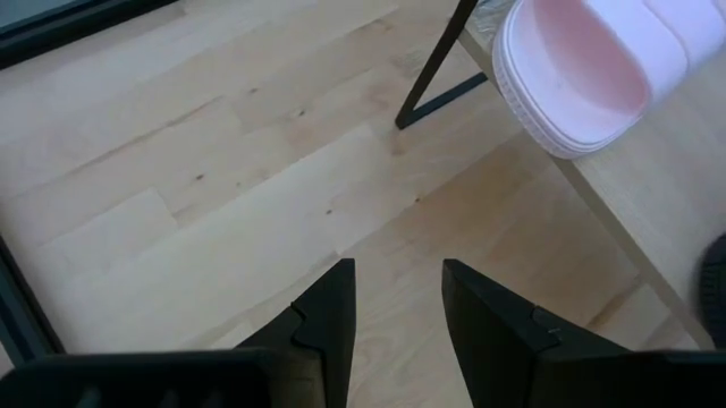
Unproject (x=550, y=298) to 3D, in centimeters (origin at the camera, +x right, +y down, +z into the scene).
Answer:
(17.7, 8.8, 35.1)

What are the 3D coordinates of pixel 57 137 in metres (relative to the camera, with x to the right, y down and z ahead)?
(-0.264, -0.060, 0.311)

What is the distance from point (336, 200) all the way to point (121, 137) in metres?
0.196

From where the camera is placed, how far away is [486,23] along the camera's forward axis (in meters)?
0.223

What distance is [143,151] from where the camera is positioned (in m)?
0.320

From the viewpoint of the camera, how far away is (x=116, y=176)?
1.020ft

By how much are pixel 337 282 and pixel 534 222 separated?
332 mm

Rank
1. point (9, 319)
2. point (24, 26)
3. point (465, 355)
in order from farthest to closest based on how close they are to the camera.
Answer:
1. point (24, 26)
2. point (9, 319)
3. point (465, 355)

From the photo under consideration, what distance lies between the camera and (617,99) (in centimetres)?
19.6

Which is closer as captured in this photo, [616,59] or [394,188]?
[616,59]

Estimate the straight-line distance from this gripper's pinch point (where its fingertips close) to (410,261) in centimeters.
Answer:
23.1

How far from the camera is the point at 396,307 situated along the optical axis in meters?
0.324

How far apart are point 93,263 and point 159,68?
184mm

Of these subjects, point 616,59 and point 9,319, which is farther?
point 9,319

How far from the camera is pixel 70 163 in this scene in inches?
12.11

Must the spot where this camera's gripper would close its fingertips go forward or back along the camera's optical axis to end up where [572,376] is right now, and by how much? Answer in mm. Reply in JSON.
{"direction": "back", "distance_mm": 59}

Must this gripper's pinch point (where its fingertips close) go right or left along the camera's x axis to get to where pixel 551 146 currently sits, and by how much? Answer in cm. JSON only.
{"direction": "right", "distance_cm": 9.0}

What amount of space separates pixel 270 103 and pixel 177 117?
84 mm

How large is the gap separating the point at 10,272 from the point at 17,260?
12 millimetres

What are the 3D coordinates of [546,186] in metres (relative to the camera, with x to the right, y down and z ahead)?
(0.188, -0.022, 0.380)

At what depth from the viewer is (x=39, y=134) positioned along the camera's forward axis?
0.309m

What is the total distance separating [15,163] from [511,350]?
1.307ft

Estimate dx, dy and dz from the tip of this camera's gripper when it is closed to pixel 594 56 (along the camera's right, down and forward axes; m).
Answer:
(0.113, -0.100, 0.086)

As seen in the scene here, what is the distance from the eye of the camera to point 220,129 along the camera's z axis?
336 millimetres

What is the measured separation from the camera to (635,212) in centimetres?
21.4

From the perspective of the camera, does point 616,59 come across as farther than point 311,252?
No

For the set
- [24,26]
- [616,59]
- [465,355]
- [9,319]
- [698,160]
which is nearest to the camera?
[465,355]
